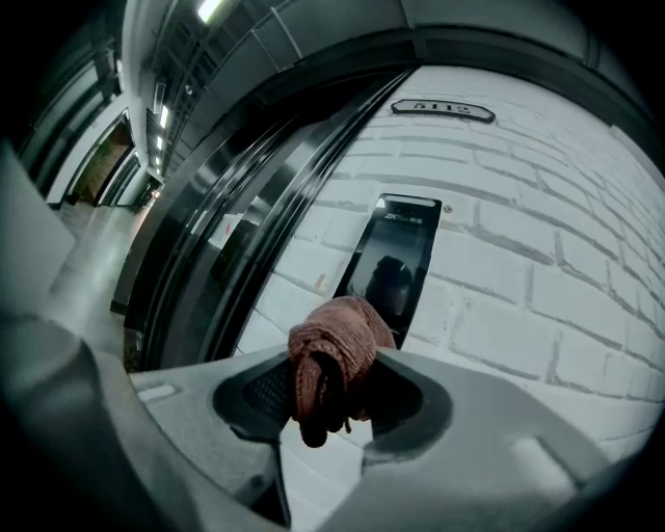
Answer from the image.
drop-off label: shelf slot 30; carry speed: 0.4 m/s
Operator: From the viewpoint of this shot, is the spot at pixel <421, 304> under 10 cm away? Write 1 for yes and 0 for no.
Robot: 0
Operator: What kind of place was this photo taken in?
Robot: It was taken in an indoor corridor, next to a white brick wall and a door.
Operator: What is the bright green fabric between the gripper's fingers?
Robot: The fabric between the fingers is reddish-brown, not bright green.
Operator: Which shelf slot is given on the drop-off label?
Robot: The drop-off label gives shelf slot 30.
Operator: If I'm looking through this camera, how far away is the cloth located at <333, 358> in centimeters? Tell me briefly.
Robot: 7.1 cm from the camera.
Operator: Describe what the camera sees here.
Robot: A gripper holds a bundled, reddish-brown piece of fabric in front of a white brick wall. A dark, glossy panel and a small number sign are mounted on the wall beside a dark-framed door. On the left, a long corridor with ceiling lights stretches away.
